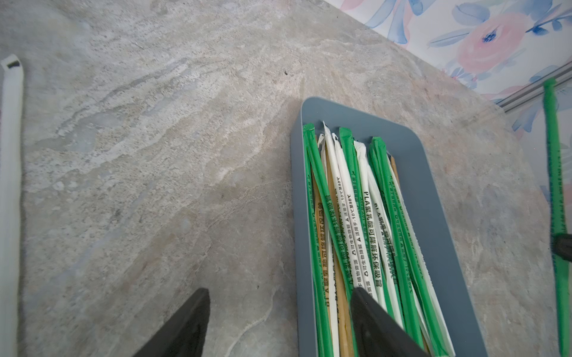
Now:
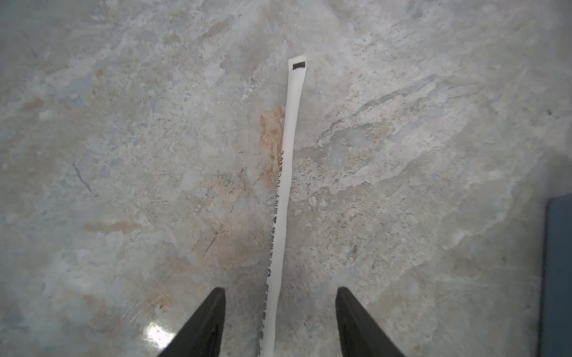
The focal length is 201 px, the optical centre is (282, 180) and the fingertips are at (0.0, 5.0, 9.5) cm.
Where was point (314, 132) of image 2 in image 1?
[51, 124]
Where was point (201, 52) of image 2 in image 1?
out of view
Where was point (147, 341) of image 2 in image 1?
out of view
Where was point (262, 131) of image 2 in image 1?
out of view
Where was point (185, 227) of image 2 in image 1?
out of view
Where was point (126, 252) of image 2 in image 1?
out of view
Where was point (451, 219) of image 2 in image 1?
[214, 163]
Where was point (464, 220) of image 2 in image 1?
[226, 160]
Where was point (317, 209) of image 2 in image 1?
[65, 192]
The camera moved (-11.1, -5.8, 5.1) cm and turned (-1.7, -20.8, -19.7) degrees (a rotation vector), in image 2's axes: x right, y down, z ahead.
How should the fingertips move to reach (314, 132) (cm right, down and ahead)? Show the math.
In image 1: (51, 124)
Lens distortion: small
Corrected for the turn = (51, 124) rotated by (1.7, 20.8, 19.7) degrees = (195, 85)
Parallax in x = 195 - 314 = -119 px
Pixels from centre = 195 - 282 = -87 px
Depth = (focal length · move right - pixels from centre · move ahead) / parallax = (201 · (-11.1) - (-87) · 5.1) / (-119) = (-2231.1 - (-443.7)) / (-119) = -1787.4 / (-119) = 15.0 cm
Right of the camera ≈ 2.4 cm
Down from the camera ≈ -3.4 cm
From the fingertips = (right, down, depth) - fingertips = (2.4, -3.4, 15.0) - (0.0, 5.0, 9.5) = (2.4, -8.4, 5.5) cm
Between the fingers? no
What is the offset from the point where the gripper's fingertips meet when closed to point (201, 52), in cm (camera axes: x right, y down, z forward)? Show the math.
In image 1: out of view, so can't triangulate
Depth ≈ 14.9 cm
Right of the camera ≈ -6.0 cm
Down from the camera ≈ -9.0 cm
From the fingertips = (right, down, depth) - fingertips = (-6.0, -9.0, 14.9) - (0.0, 5.0, 9.5) = (-6.0, -14.0, 5.4) cm
Between the fingers? no
